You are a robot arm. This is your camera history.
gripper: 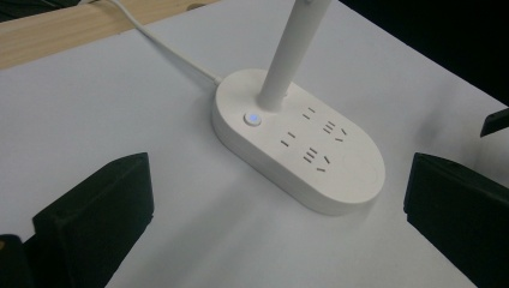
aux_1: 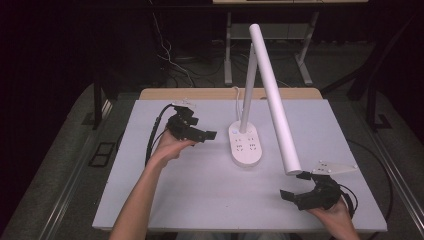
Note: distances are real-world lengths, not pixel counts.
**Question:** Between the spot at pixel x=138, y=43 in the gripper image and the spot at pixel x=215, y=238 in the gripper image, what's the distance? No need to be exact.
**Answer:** About 237 mm.

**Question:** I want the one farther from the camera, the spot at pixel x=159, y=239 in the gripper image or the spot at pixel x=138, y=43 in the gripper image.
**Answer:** The spot at pixel x=138, y=43 in the gripper image.

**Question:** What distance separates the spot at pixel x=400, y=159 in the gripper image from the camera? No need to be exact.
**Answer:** About 300 mm.

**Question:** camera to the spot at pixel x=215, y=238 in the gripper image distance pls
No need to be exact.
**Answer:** About 201 mm.

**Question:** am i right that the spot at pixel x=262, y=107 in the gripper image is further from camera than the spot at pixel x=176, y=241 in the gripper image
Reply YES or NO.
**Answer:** YES.

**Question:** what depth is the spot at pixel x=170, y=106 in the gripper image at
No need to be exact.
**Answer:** About 261 mm.

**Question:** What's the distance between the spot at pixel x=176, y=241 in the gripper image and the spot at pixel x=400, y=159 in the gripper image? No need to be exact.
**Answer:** About 258 mm.

